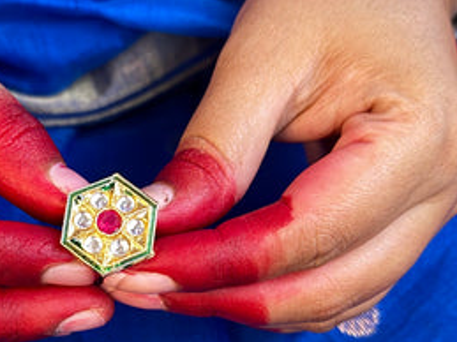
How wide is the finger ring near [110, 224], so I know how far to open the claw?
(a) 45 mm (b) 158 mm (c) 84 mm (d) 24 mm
d
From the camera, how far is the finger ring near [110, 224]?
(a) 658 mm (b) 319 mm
b
